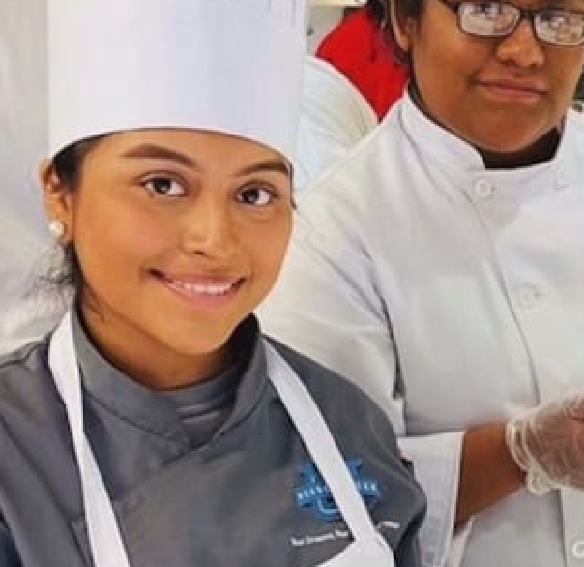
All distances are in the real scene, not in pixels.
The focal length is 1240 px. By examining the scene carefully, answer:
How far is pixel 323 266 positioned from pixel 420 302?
102mm

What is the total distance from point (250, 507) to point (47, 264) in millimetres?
574

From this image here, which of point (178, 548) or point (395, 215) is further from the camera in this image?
point (395, 215)

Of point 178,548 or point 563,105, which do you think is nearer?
point 178,548

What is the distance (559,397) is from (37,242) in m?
0.67

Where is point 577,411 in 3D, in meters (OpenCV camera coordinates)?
(0.27, 0.12, 1.14)

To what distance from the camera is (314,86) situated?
1933 mm

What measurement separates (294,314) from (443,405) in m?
0.17

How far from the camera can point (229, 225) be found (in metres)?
0.91

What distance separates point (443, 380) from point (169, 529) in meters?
0.39

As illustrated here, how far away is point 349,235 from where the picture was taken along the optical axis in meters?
1.22

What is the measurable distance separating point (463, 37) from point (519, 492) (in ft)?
1.46

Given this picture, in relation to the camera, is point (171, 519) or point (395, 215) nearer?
point (171, 519)

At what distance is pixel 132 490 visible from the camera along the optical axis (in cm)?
94

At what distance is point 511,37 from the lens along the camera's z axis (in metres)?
1.18

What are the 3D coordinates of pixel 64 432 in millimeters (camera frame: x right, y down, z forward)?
(-170, 112, 934)

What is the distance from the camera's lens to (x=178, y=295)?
0.91 metres

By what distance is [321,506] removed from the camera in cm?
99

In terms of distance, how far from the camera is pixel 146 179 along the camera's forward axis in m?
0.92

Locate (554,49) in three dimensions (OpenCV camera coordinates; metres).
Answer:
(0.25, -0.22, 1.18)

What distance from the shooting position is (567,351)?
126 cm
